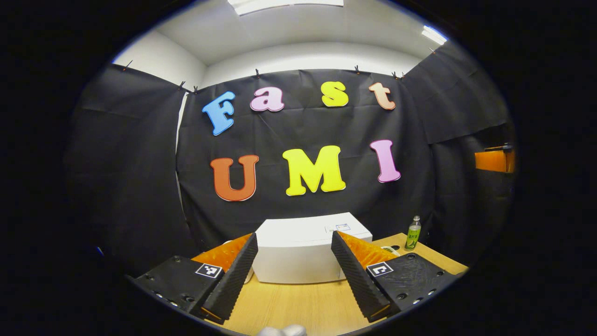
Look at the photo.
Input: The green bottle at (413, 233) and the white microwave oven at (303, 249): distance? Round it.
Output: 0.48 m.
Input: The spot at pixel (314, 241) — depth? Round it.
Output: 0.38 m.
Input: Work out how far the white microwave oven at (303, 249) is from the camera's viewpoint. Round it.
Output: 0.36 m.
Input: What is the range offset of the spot at pixel (179, 144) behind the spot at pixel (296, 261)? Round it.
Output: 0.39 m.
Input: Based on this photo, what's the distance between the spot at pixel (380, 116) and the spot at pixel (179, 144)? Round it.
Output: 1.35 m.
Input: What depth does the camera see the green bottle at (413, 233) at? Round it.
Output: 0.43 m.
